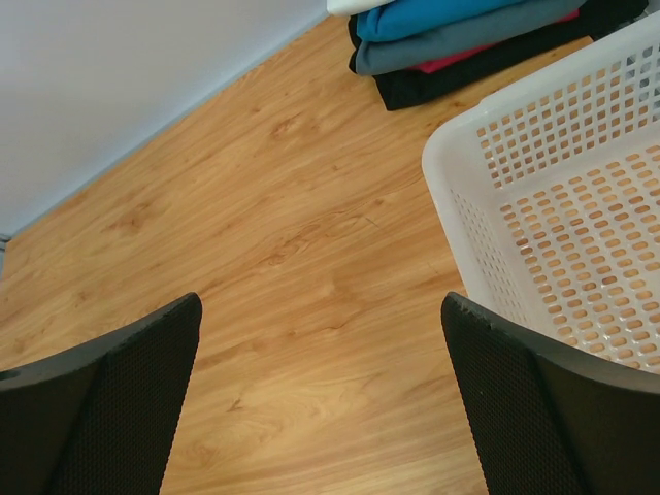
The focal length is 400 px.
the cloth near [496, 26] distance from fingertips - 36.8 centimetres.
